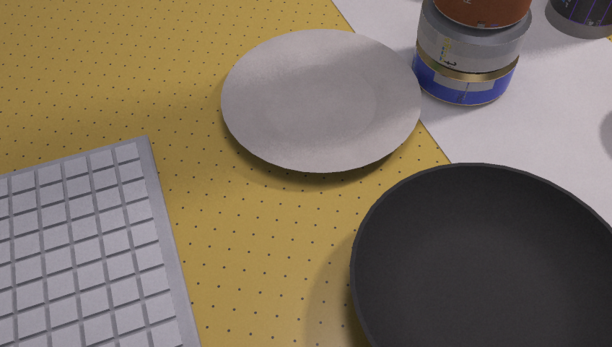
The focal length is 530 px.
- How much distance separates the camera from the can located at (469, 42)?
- 398 mm
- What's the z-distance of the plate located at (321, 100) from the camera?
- 451 mm
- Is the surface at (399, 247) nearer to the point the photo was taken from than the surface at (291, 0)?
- yes
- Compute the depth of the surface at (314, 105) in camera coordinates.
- 448 mm
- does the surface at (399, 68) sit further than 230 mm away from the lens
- yes
